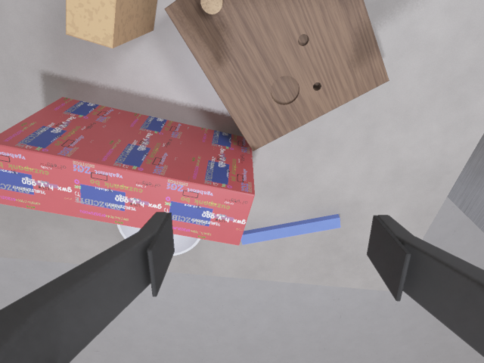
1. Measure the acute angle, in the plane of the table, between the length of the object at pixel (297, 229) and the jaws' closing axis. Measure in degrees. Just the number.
13
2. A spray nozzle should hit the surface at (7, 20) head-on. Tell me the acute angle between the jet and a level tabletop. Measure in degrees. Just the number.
90
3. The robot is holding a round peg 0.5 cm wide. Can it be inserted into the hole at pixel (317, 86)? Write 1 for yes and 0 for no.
1
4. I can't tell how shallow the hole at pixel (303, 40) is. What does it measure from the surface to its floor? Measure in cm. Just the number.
0.5
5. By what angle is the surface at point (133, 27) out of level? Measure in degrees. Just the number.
90
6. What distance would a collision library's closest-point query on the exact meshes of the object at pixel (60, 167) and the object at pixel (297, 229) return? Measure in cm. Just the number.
7.4
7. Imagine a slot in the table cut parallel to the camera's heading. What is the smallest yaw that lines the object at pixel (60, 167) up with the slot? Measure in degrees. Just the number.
76
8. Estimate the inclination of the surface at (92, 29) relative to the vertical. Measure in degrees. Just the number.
90
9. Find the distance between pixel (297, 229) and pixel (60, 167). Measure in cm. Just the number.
26.3
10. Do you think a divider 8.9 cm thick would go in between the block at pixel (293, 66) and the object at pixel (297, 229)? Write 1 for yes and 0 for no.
1
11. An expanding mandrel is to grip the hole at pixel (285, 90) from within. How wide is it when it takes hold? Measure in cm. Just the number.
2.4
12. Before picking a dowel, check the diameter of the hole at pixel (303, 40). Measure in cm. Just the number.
0.8
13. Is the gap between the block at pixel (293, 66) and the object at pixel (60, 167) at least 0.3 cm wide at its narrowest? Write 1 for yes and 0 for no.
1
